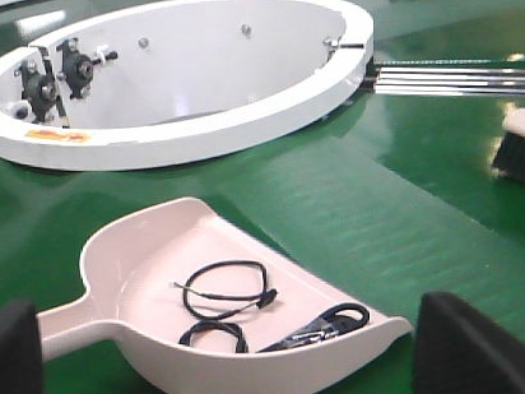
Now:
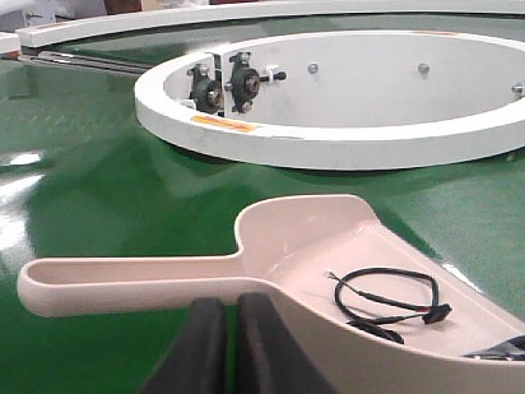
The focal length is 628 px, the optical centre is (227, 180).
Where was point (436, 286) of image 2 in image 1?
[265, 271]
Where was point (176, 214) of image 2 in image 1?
[28, 241]
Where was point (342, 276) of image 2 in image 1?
[186, 280]
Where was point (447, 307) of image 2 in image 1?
[274, 292]
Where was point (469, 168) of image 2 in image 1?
[290, 141]
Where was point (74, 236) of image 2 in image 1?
out of view
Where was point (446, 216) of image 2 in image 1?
[272, 194]
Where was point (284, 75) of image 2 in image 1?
[116, 54]
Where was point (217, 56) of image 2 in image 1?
[43, 49]
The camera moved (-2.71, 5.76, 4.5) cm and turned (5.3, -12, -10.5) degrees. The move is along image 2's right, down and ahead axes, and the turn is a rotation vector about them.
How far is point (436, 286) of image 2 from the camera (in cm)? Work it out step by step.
Same point in image 1: (265, 271)
Lens distortion: small
With the camera's turn undone = (265, 271) rotated by (-5.3, 12, 10.5) degrees = (378, 353)
Parallax in y = 353 - 286 = 67 px
Pixels from centre = 353 - 180 = 173 px
Depth = (focal length * move down - pixels from centre * move ahead) / parallax = (628 * 5.76 - 173 * 4.5) / 67 = (3617.28 - 778.5) / 67 = 2838.78 / 67 = 42.4 cm
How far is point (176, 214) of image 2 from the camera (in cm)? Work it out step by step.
Same point in image 1: (28, 241)
Lens distortion: small
With the camera's turn undone = (28, 241) rotated by (-5.3, 12, 10.5) degrees = (151, 272)
Parallax in y = 272 - 214 = 58 px
Pixels from centre = 272 - 180 = 92 px
Depth = (focal length * move down - pixels from centre * move ahead) / parallax = (628 * 5.76 - 92 * 4.5) / 58 = (3617.28 - 414) / 58 = 3203.28 / 58 = 55.2 cm
